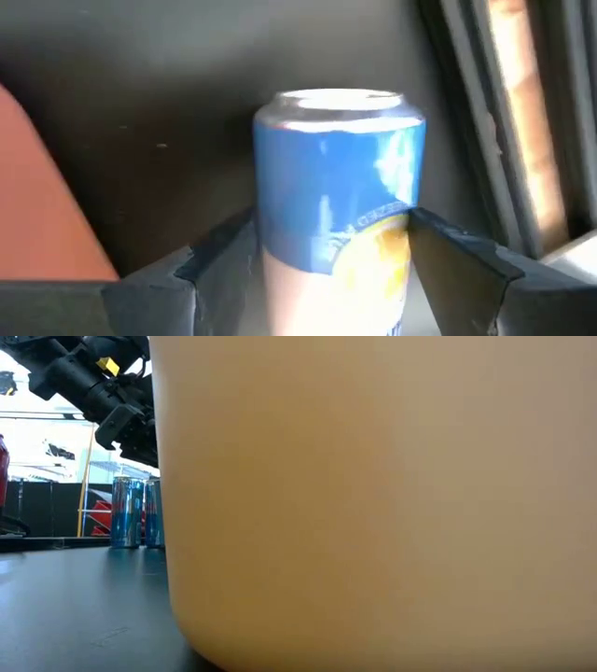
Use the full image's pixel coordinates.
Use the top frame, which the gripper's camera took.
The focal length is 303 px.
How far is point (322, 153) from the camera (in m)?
0.083
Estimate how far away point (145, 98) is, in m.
0.117
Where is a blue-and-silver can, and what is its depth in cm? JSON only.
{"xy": [337, 202], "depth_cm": 8.7}
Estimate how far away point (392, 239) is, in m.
0.095
